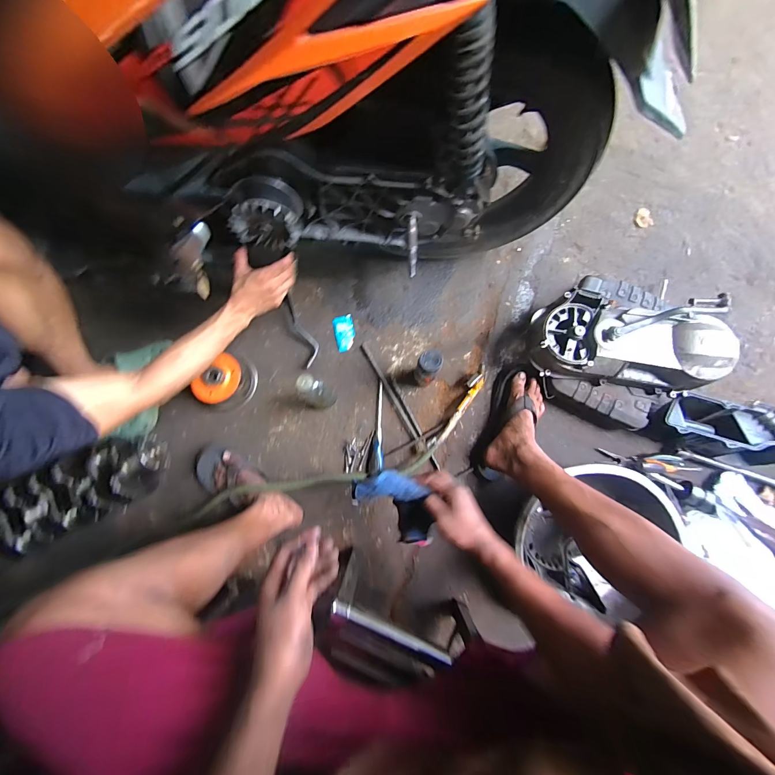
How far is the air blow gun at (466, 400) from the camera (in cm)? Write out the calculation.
Edge pixels: (485, 369), (435, 441)
True span ≈ 20.8 cm
Span in pixels = √((485 − 435)² + (441 − 369)²) = 88 px
Focal length ≈ 330 px
Depth = focal length × true span / span in pixels = 330 × 20.8 / 88 = 78.0 cm
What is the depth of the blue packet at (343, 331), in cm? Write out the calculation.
Edge pixels: (341, 315), (348, 350)
True span ≈ 9.2 cm
Span in pixels = √((348 − 341)² + (350 − 315)²) = 36 px
Depth = focal length × true span / span in pixels = 330 × 9.2 / 36 = 84.3 cm
